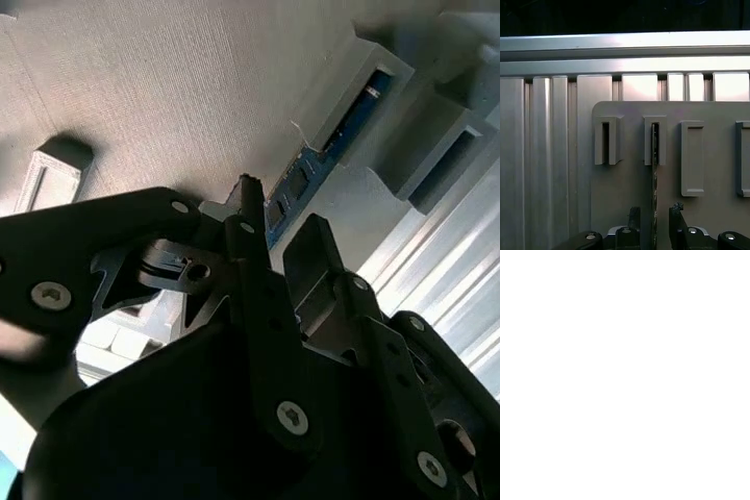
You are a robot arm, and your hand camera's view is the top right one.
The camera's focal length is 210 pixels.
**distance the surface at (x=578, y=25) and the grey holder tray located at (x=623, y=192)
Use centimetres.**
102.7

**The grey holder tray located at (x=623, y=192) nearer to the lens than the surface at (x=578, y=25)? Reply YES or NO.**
YES

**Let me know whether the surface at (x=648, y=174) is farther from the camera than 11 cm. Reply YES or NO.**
YES

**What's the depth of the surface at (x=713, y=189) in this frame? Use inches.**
6.5

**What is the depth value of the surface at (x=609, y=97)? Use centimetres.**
18.1

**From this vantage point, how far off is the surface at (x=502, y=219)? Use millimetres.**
188

